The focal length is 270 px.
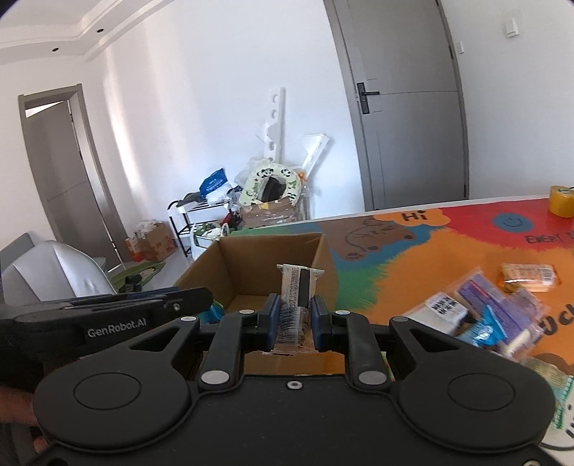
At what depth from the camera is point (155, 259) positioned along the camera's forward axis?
7.572ft

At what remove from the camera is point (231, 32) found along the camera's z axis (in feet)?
5.012

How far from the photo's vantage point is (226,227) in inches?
73.65

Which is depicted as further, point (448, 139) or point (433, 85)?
point (448, 139)

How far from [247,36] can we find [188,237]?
1787mm

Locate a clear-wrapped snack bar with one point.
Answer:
(299, 290)

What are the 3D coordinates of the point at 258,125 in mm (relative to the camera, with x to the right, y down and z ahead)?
(-267, -820, 1845)

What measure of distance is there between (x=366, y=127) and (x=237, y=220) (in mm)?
1190

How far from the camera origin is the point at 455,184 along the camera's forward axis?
1771 mm

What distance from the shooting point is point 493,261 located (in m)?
0.329

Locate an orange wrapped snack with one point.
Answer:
(527, 278)

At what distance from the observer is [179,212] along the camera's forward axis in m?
2.050

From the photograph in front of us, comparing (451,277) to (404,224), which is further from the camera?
(404,224)

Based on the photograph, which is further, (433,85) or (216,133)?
(216,133)

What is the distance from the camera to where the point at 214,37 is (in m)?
1.557

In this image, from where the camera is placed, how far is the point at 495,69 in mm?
902

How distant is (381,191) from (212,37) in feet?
5.840

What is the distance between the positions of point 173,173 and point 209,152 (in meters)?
0.438

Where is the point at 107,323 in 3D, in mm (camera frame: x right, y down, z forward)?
(-85, 39, 95)
